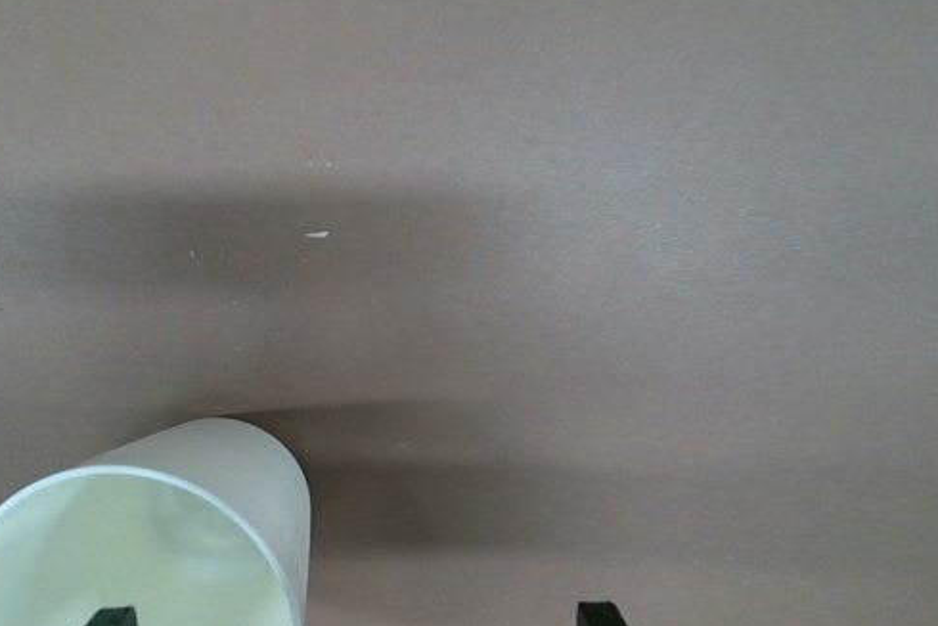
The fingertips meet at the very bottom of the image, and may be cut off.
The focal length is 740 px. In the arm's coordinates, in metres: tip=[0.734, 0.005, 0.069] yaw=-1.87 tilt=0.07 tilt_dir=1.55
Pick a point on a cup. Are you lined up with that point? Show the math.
Cup: pixel (182, 525)
Going straight down, the gripper lands at: (384, 505)
Error right in the image ≈ -0.065 m
Error up in the image ≈ -0.007 m
Image right, in the arm's axes = (cos(yaw), sin(yaw)) = (cos(-1.87), sin(-1.87)) = (-0.295, -0.956)
Image up, in the arm's axes = (-sin(yaw), cos(yaw)) = (0.956, -0.295)
Move = error right × image right + error up × image up = -0.065 × (-0.295, -0.956) + (-0.007) × (0.956, -0.295) = (0.012, 0.064) m
New position = tip + move = (0.734, 0.005) + (0.012, 0.064) = (0.746, 0.069) m
Distance to move = √(0.012² + 0.064²) = 0.065 m
Lined up (within 0.02 m)? 0.065 ≥ 0.02, so no
